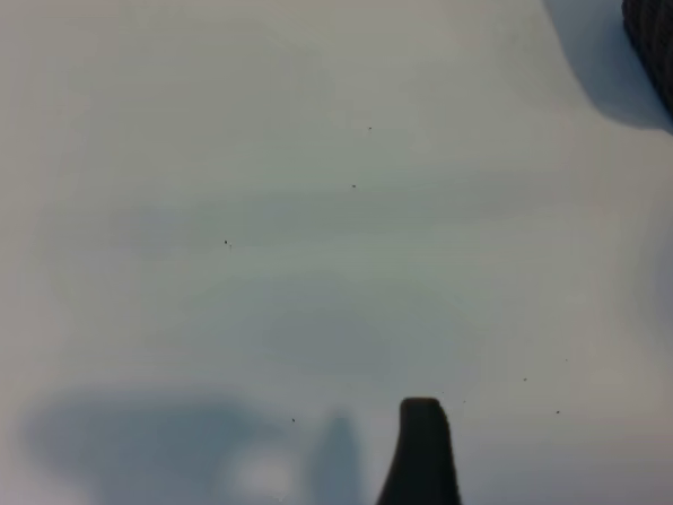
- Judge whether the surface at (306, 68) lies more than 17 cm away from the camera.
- yes
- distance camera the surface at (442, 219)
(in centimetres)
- 33.3 cm
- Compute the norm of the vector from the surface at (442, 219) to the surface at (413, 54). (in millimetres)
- 132 mm
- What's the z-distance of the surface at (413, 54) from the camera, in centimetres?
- 39.6 cm
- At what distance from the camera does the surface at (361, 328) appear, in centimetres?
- 30.2 cm
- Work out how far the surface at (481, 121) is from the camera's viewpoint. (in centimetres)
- 36.8 cm
